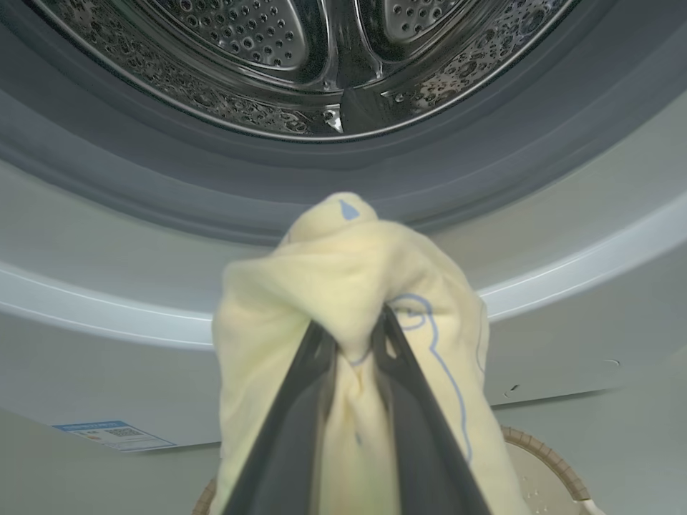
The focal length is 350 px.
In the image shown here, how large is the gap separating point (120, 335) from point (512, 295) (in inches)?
9.71

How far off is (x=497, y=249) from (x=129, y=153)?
0.204m

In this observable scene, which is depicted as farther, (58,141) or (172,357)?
(172,357)

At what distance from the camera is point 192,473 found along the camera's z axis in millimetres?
395

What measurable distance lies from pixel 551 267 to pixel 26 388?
38.1 centimetres

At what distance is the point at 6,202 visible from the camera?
6.19 inches

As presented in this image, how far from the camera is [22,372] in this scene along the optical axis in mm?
229

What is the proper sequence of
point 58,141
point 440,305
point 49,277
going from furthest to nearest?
point 49,277, point 58,141, point 440,305

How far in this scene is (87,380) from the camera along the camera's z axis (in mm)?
248

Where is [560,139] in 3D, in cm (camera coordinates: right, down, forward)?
(9.9, -5.4, 15.8)

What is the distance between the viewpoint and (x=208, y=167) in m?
0.181

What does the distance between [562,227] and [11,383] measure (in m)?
0.387

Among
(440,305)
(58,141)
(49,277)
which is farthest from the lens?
(49,277)

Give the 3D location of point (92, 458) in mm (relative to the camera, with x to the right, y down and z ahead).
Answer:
(-313, 251, 413)

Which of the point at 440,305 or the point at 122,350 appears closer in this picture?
the point at 440,305

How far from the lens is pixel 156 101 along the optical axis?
0.204 m

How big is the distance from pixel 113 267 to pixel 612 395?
1.769ft

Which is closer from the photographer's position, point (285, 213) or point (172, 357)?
point (285, 213)

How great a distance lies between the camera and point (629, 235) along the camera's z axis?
19.5 centimetres

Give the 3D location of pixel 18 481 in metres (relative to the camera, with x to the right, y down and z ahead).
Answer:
(-0.404, 0.277, 0.401)

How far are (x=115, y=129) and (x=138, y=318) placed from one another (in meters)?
0.110

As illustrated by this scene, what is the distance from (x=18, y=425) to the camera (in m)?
0.449

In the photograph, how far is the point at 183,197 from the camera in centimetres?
16.8
